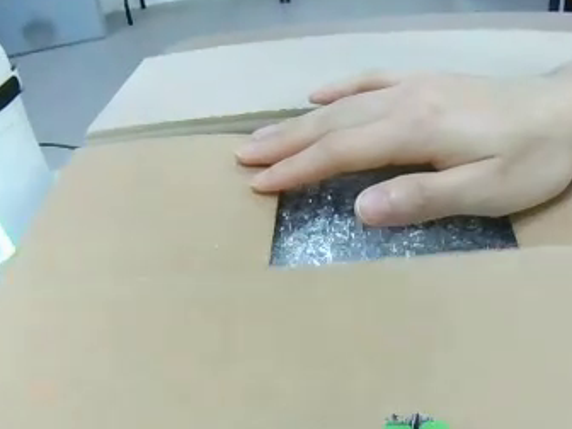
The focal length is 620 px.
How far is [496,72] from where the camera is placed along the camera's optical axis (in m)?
0.345

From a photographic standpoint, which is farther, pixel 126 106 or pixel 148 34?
pixel 148 34

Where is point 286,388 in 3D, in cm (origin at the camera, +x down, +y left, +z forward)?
(5.0, 0.0, 17.3)

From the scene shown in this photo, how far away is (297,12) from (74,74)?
1317mm

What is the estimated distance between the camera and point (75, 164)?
331 mm

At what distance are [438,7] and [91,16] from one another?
211.7 cm

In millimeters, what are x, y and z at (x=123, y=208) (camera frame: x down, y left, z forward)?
(-4, 77, 285)

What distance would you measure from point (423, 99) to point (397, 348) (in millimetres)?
130

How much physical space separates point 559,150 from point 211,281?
0.150m

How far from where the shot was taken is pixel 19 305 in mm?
224

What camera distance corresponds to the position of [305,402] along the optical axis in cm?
16.9

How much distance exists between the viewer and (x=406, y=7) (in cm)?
337.1

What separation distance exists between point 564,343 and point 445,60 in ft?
0.792

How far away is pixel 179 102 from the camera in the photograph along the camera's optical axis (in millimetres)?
356

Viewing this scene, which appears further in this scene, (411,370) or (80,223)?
(80,223)

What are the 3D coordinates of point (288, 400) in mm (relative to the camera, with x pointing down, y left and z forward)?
(52, 0, 170)

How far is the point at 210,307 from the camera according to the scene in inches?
8.14

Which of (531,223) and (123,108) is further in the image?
(123,108)

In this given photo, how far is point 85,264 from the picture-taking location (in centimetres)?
24.2

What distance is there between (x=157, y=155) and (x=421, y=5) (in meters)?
3.372

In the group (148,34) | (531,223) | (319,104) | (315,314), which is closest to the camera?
(315,314)

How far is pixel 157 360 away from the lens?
191 millimetres

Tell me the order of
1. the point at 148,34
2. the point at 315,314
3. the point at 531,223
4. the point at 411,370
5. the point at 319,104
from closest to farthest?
the point at 411,370, the point at 315,314, the point at 531,223, the point at 319,104, the point at 148,34
